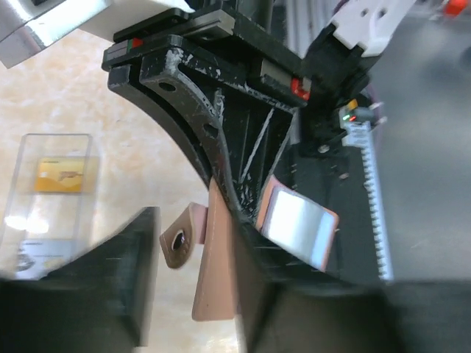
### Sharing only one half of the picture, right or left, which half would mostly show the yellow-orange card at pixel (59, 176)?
Left.

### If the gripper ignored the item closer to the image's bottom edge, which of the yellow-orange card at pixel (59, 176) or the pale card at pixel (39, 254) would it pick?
The yellow-orange card.

